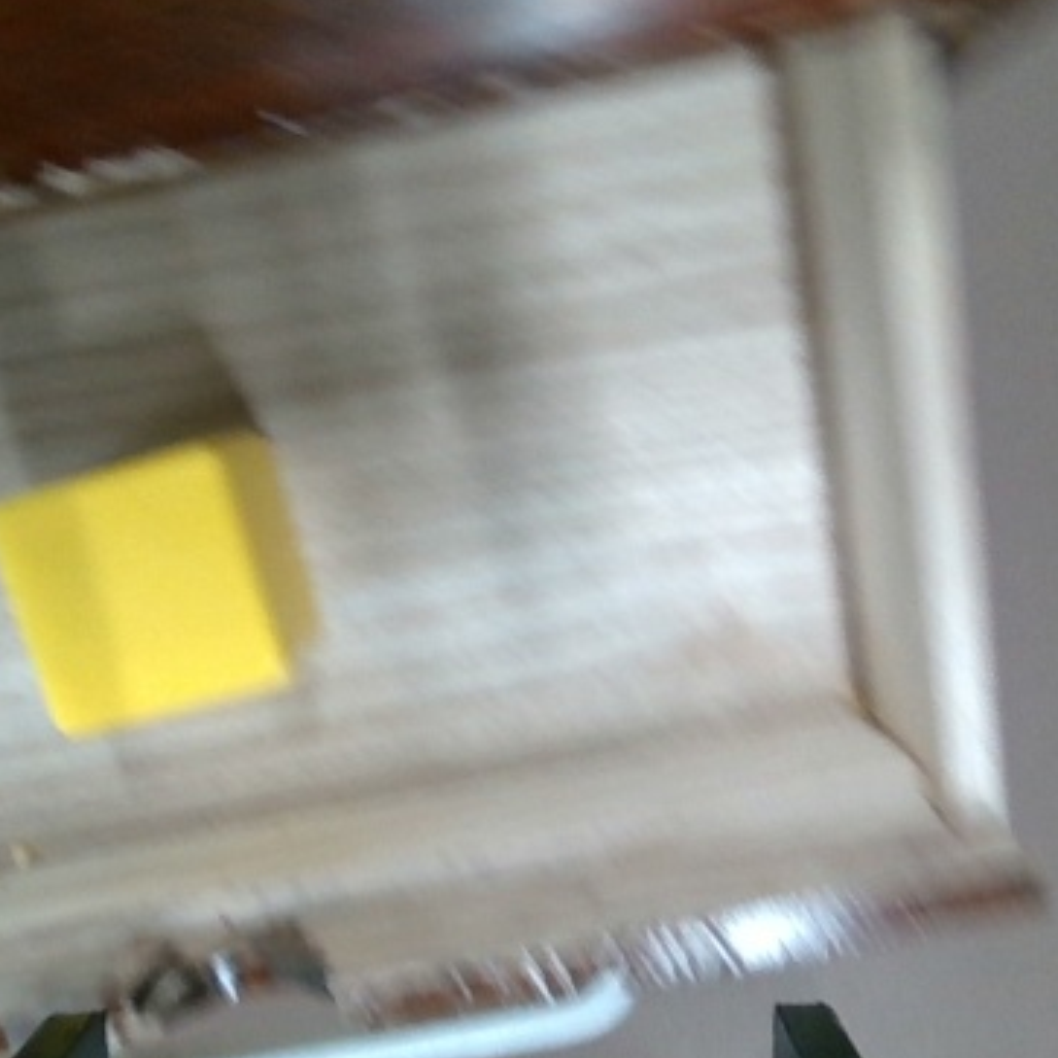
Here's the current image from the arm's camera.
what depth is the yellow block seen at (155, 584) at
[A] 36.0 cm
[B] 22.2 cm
[B] 22.2 cm
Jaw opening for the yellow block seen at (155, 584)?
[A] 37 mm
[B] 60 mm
[B] 60 mm
